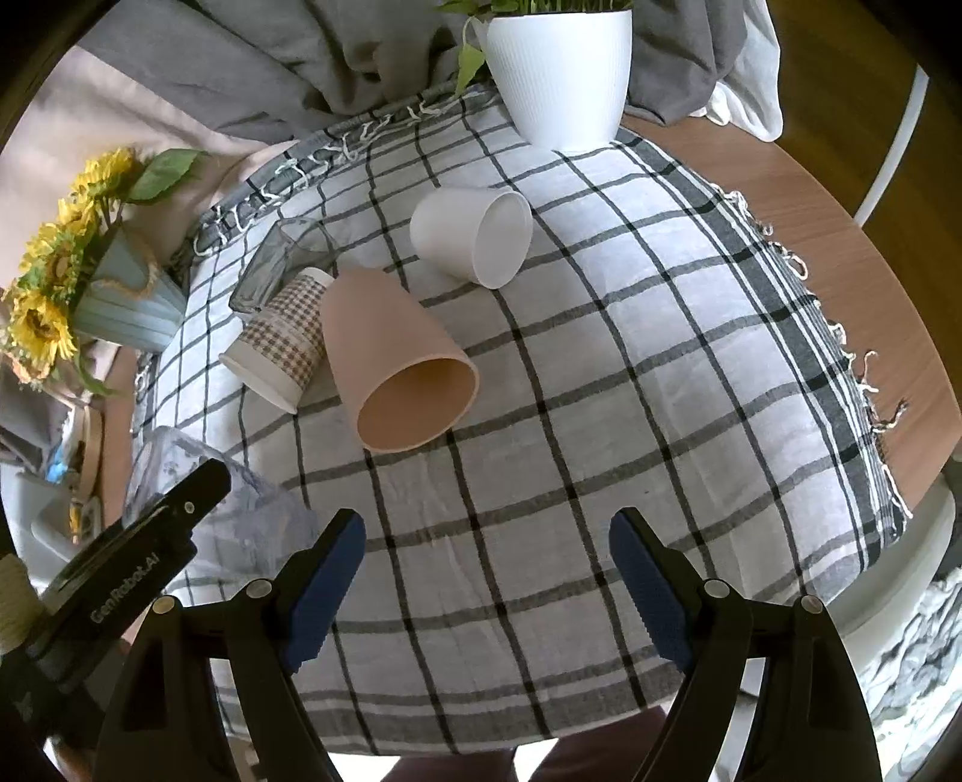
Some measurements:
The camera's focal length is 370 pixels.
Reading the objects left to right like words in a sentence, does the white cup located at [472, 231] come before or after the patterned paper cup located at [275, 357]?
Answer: after
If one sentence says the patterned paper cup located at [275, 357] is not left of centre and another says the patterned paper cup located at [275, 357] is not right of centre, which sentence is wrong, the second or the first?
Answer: the first
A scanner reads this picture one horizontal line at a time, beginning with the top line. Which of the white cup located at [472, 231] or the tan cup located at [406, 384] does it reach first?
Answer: the white cup
